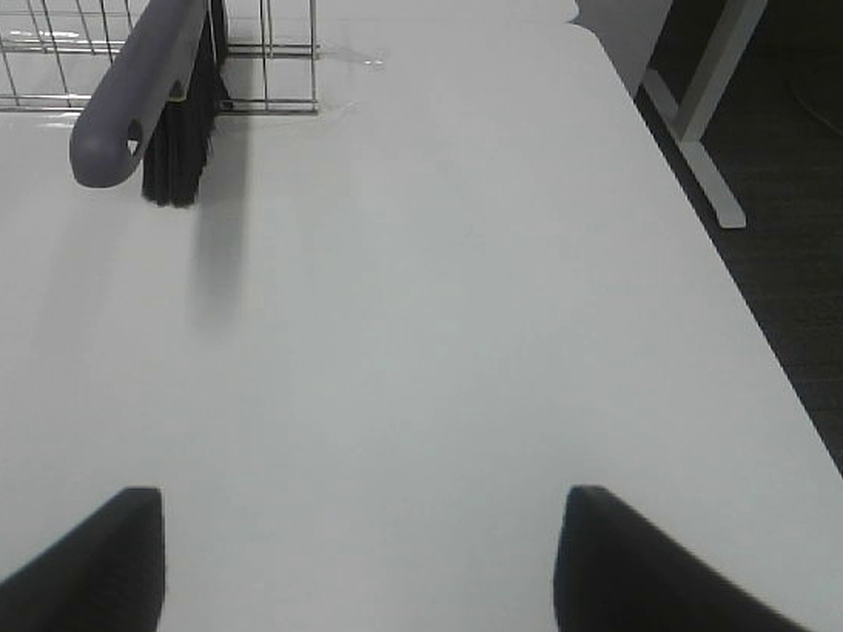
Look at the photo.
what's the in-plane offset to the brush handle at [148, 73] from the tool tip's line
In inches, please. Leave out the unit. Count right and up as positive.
[-3.5, 2.4]

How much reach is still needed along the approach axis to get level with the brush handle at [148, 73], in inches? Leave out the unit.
10.5

